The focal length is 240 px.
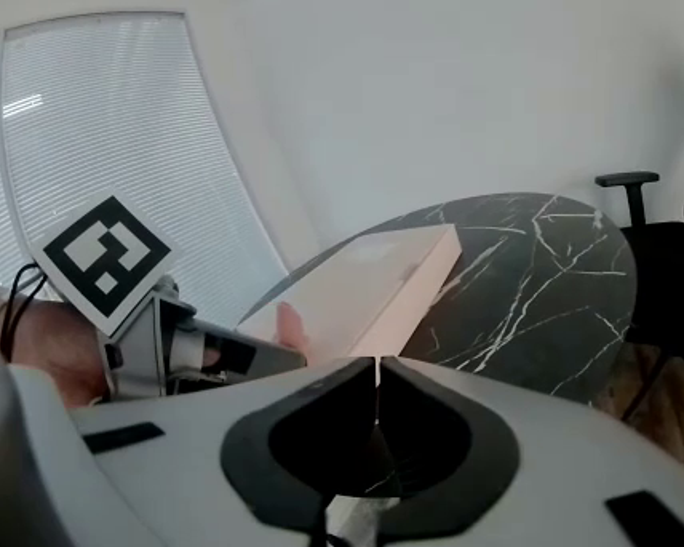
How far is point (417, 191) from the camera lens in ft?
3.322

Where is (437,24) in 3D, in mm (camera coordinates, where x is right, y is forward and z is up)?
(322, 574, 927)

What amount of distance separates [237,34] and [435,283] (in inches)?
73.99

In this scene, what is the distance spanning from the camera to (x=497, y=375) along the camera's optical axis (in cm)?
17.8

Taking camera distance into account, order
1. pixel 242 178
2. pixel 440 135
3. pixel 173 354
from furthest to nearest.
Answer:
pixel 242 178, pixel 440 135, pixel 173 354

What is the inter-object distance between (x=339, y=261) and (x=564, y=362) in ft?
1.221

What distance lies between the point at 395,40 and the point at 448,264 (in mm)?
982

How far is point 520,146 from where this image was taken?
26.03 inches

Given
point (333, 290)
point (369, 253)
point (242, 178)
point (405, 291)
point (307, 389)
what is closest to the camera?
point (307, 389)

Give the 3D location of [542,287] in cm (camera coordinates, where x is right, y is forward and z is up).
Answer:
(23.2, 22.6, -2.3)

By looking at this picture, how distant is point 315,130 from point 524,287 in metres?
1.254

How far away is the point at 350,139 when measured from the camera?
42.17 inches

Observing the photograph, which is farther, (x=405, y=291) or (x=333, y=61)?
(x=333, y=61)

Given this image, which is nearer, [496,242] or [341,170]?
[496,242]

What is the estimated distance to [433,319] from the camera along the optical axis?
11.29 inches

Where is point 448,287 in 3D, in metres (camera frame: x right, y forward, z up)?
(0.152, 0.328, -0.023)

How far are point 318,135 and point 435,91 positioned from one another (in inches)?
25.58

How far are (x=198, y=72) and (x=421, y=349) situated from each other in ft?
5.675

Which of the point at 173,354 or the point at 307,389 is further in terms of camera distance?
the point at 173,354

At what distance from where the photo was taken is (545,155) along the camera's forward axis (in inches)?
24.44

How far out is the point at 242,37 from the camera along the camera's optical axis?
3.505 feet

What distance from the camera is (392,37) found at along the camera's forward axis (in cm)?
69.0

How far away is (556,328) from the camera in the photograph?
6.88 inches
